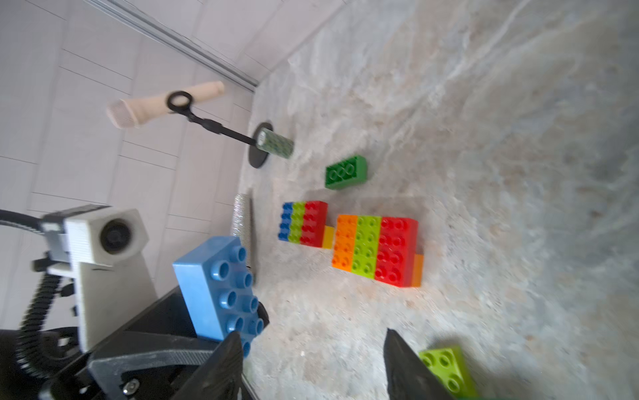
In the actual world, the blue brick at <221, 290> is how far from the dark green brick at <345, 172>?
Straight line: 25cm.
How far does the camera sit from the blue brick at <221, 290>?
About 13cm.
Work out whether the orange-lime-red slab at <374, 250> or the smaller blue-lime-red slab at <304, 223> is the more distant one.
The smaller blue-lime-red slab is further.
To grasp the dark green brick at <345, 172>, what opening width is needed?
Probably around 4cm.
